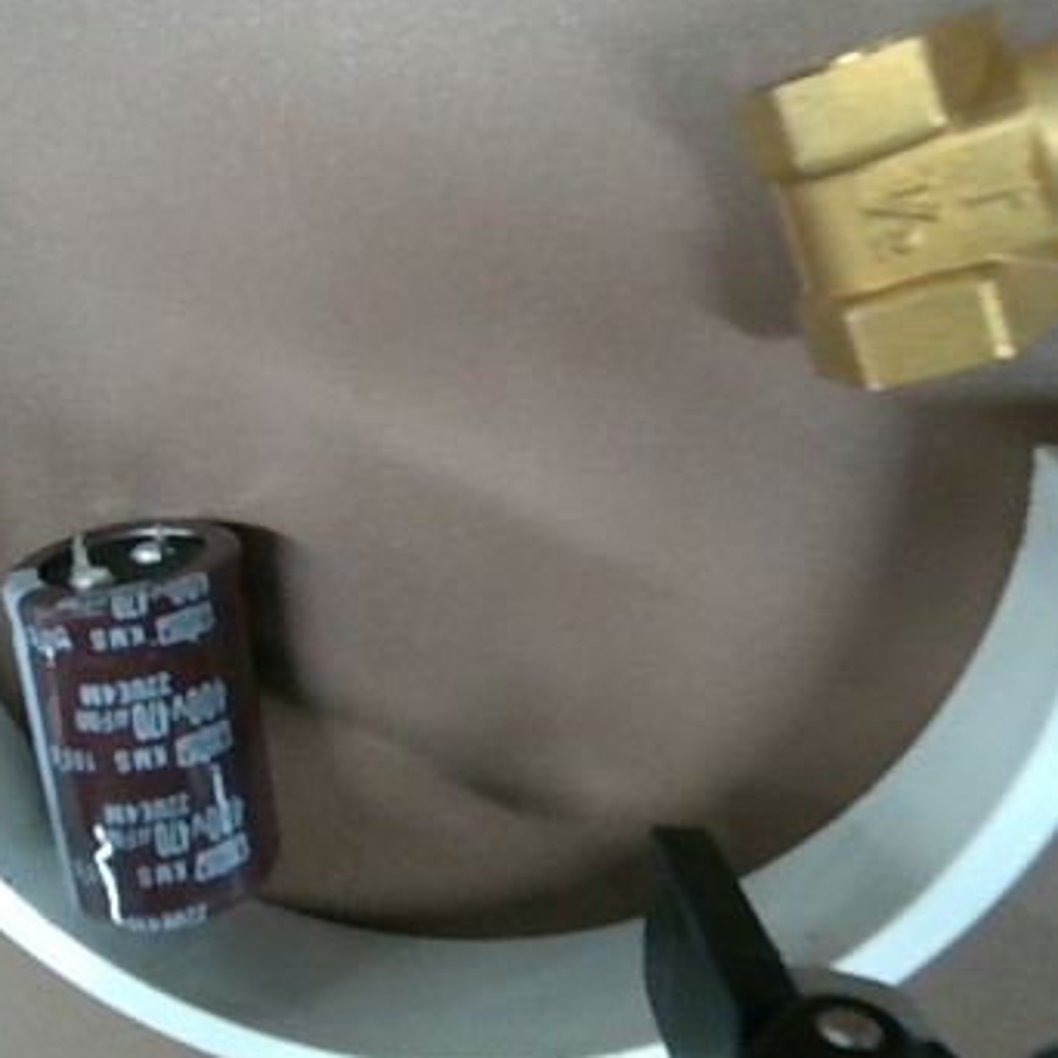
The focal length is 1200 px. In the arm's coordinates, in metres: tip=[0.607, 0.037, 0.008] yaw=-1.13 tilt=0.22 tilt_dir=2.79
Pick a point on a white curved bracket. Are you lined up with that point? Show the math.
White curved bracket: pixel (301, 997)
Going straight down, the gripper lands at: (313, 835)
Gap right in the image ≈ 0.000 m
Gap up in the image ≈ -0.016 m
Image right, in the arm's axes = (cos(yaw), sin(yaw)) = (cos(-1.13), sin(-1.13)) = (0.427, -0.904)
Image up, in the arm's axes = (-sin(yaw), cos(yaw)) = (0.904, 0.427)
Move = gap right × image right + gap up × image up = 0.000 × (0.427, -0.904) + (-0.016) × (0.904, 0.427) = (-0.014, -0.007) m
Goal = tip + move = (0.607, 0.037) + (-0.014, -0.007) = (0.593, 0.030) m
Distance to move = √((-0.014)² + (-0.007)²) = 0.016 m
Lined up (within 0.02 m)? 0.016 < 0.02, so yes
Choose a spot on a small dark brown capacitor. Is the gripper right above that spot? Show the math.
Small dark brown capacitor: pixel (128, 617)
Going straight down, the gripper lands at: (313, 835)
Gap right in the image ≈ -0.015 m
Gap up in the image ≈ 0.046 m
Image right, in the arm's axes = (cos(yaw), sin(yaw)) = (cos(-1.13), sin(-1.13)) = (0.427, -0.904)
Image up, in the arm's axes = (-sin(yaw), cos(yaw)) = (0.904, 0.427)
Move = gap right × image right + gap up × image up = -0.015 × (0.427, -0.904) + 0.046 × (0.904, 0.427) = (0.035, 0.033) m
Goal = tip + move = (0.607, 0.037) + (0.035, 0.033) = (0.642, 0.070) m
Distance to move = √(0.035² + 0.033²) = 0.048 m
Lined up (within 0.02 m)? 0.048 ≥ 0.02, so no
